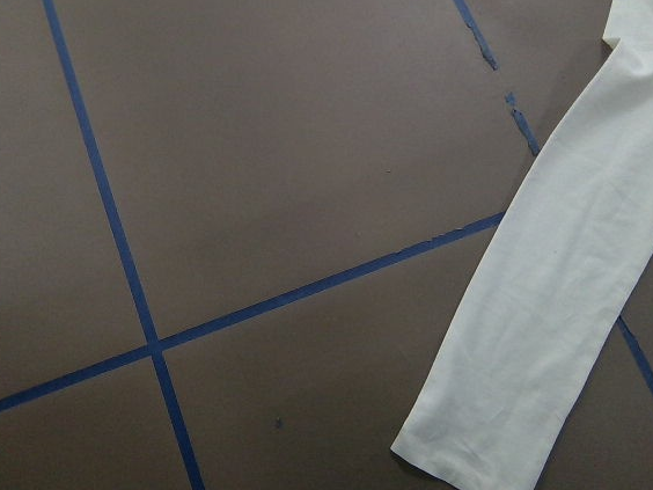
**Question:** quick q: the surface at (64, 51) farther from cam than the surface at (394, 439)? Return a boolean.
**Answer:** true

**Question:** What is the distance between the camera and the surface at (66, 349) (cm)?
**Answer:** 46.2 cm

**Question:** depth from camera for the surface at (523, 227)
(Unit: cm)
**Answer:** 50.9 cm

